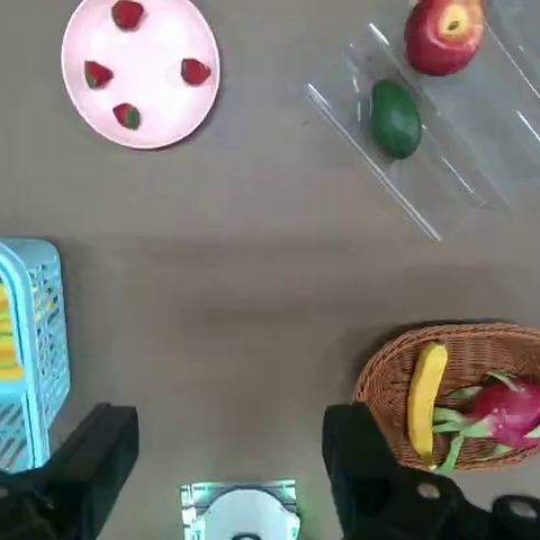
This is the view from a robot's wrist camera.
Q1. Find the red apple in the camera frame (x forward, y right, z up) and report its coordinates in cm.
A1. [42.7, 18.1, 24.4]

